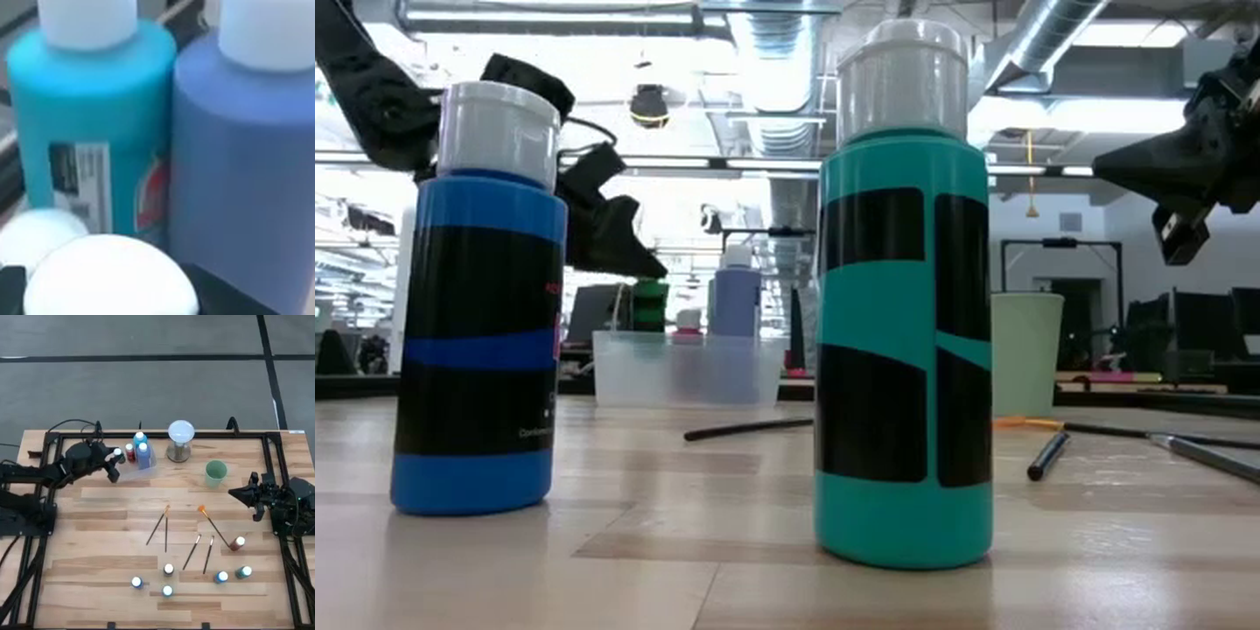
Between pixel x=303, y=45 and the blue-violet bottle @ x=267, y=103, how far is it? A rough figure will do. 15 mm
How far back from the lens is pixel x=272, y=22? A rough figure will do. 144 mm
For this image, determine the depth of the blue-violet bottle @ x=267, y=103. A rough figure will do. 149 mm
Distance from the teal bottle @ x=92, y=96 to pixel x=112, y=109? A rough figure will do. 7 mm
So how far away from us is pixel x=112, y=109 in this picture? A rough figure will do. 159 mm
Which is farther from the spot the photo was taken from, the teal bottle @ x=92, y=96 or pixel x=27, y=175? pixel x=27, y=175
For pixel x=303, y=45 and pixel x=139, y=256, how much farther from the camera is the first? A rough figure will do. 52 mm
